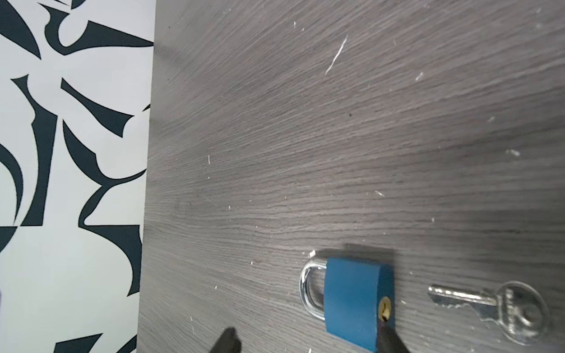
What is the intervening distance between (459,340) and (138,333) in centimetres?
49.5

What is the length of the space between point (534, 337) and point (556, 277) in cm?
2.1

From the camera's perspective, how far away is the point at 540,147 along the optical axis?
10.0 centimetres

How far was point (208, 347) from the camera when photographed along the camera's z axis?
297 millimetres

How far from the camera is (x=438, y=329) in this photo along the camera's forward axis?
0.410 ft

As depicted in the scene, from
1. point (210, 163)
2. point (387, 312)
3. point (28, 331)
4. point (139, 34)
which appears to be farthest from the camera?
point (139, 34)

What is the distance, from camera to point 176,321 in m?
0.368

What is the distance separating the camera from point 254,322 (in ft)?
0.782

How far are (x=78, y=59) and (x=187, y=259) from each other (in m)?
0.409

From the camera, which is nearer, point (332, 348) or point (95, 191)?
point (332, 348)

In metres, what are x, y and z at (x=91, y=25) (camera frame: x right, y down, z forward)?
(-0.331, -0.249, 0.558)

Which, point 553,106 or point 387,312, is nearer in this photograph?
point 553,106

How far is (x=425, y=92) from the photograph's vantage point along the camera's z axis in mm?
137

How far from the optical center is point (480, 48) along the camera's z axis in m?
0.119

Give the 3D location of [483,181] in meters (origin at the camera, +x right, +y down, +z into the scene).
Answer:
(0.081, 0.002, 0.115)

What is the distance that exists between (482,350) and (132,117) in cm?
61.4

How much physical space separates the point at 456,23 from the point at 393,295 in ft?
0.397

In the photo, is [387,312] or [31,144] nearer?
[387,312]

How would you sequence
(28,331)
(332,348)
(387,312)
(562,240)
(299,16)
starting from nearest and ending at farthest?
1. (562,240)
2. (387,312)
3. (332,348)
4. (299,16)
5. (28,331)

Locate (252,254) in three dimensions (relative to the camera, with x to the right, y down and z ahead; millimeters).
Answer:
(-23, 58, 247)

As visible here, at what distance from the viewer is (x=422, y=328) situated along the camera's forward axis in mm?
131

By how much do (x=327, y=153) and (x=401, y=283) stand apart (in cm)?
8.1

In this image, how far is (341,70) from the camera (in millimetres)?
182
